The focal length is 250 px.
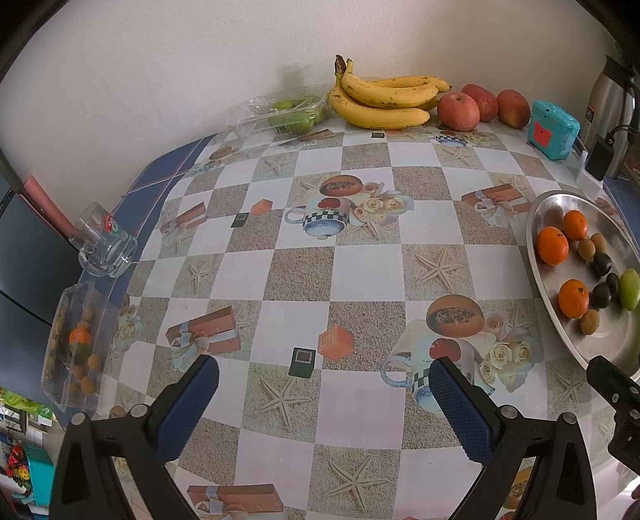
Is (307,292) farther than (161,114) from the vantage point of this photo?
No

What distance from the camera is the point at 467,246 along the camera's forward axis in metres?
0.225

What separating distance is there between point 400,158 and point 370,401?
29.5 centimetres

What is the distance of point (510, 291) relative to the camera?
7.39 inches

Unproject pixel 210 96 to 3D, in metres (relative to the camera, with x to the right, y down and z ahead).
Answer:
(-0.253, -0.392, 0.466)

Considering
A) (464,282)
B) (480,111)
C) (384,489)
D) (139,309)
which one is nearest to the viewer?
(384,489)

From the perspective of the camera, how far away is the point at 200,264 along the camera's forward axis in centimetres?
29.1

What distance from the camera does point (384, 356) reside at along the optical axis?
185mm

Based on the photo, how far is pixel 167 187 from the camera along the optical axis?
0.449 m

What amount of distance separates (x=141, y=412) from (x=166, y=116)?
2.327 feet

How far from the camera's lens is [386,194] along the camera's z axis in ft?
0.937

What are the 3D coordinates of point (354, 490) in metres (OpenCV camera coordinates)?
(0.026, 0.170, 0.129)

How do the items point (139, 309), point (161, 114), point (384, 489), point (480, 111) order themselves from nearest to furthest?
point (384, 489)
point (139, 309)
point (480, 111)
point (161, 114)

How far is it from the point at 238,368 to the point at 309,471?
0.362 feet

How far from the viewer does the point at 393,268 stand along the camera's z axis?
0.756 feet

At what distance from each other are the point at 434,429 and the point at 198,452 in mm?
209

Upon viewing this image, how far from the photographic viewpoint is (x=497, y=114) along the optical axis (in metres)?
0.347

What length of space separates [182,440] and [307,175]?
1.083 feet

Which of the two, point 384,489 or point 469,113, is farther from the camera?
point 469,113

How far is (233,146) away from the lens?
460mm

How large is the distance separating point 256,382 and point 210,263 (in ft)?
0.522

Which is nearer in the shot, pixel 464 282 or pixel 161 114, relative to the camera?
pixel 464 282

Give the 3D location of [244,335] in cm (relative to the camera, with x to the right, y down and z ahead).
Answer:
(-7.2, 7.0, 22.5)
